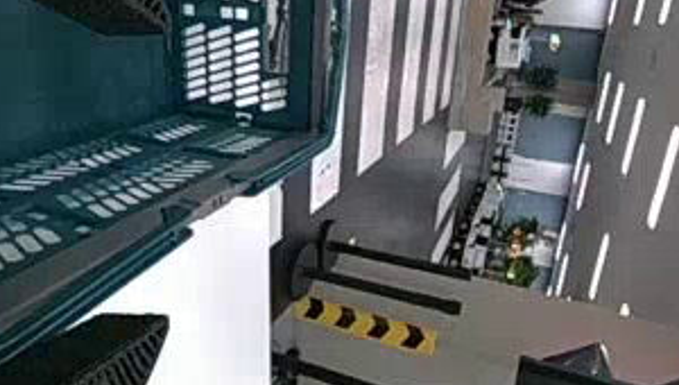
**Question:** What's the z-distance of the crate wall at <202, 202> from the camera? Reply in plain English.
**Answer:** In camera coordinates, the crate wall at <202, 202> has a depth of 0.27 m.

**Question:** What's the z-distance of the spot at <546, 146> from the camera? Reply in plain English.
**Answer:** In camera coordinates, the spot at <546, 146> has a depth of 13.51 m.

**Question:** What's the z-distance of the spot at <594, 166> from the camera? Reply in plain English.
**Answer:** In camera coordinates, the spot at <594, 166> has a depth of 10.54 m.

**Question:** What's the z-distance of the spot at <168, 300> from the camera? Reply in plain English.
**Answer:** In camera coordinates, the spot at <168, 300> has a depth of 0.51 m.

